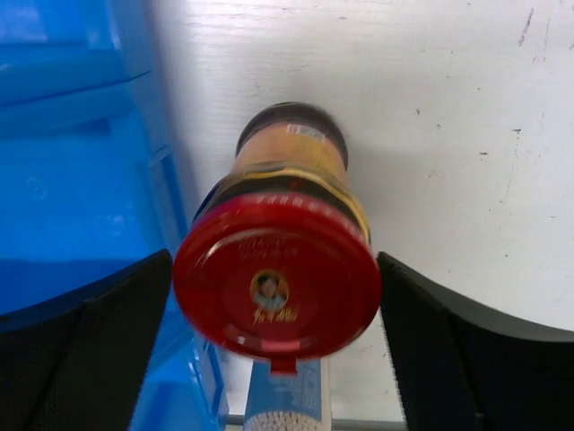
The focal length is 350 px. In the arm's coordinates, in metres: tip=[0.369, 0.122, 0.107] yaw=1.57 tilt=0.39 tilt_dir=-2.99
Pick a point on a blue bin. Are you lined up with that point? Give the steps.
Blue bin: pixel (56, 60)
Going straight down, the gripper lands at: (272, 259)
Gap right in the image ≈ -0.085 m
Gap up in the image ≈ 0.075 m
Image right, in the arm's axes = (cos(yaw), sin(yaw)) = (cos(1.57), sin(1.57)) = (0.001, 1.000)
Image up, in the arm's axes = (-sin(yaw), cos(yaw)) = (-1.000, 0.001)
Move = gap right × image right + gap up × image up = -0.085 × (0.001, 1.000) + 0.075 × (-1.000, 0.001) = (-0.075, -0.085) m
Target = tip + move = (0.369, 0.122) + (-0.075, -0.085) = (0.294, 0.037) m
Distance to move = √((-0.075)² + (-0.085)²) = 0.113 m
Lined up (within 0.02 m)? 0.113 ≥ 0.02, so no
